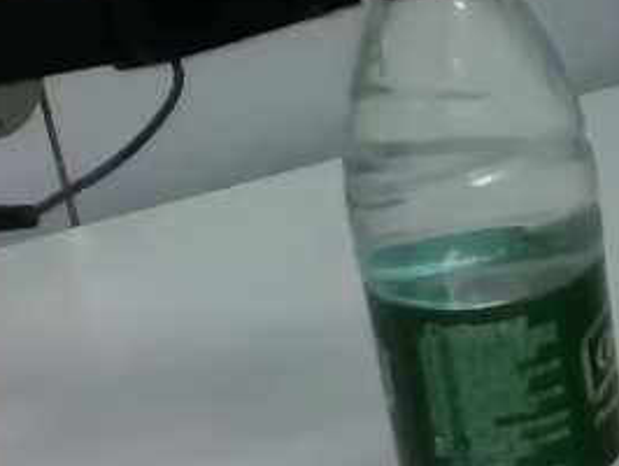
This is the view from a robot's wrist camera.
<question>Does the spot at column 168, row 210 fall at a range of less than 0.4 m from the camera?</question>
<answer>No</answer>
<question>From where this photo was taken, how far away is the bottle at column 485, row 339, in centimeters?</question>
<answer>34.1</answer>
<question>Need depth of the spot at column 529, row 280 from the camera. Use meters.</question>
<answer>0.338</answer>
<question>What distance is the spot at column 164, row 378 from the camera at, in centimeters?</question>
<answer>59.8</answer>
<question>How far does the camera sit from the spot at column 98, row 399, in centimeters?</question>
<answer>59.2</answer>
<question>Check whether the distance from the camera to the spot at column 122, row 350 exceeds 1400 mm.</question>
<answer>No</answer>
